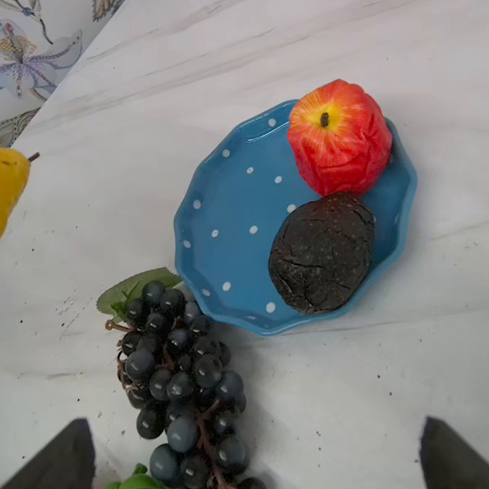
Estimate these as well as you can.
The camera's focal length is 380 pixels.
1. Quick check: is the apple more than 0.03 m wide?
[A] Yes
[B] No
A
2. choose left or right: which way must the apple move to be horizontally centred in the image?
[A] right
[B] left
B
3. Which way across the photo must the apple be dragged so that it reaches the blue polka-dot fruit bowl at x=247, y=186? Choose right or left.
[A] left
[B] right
A
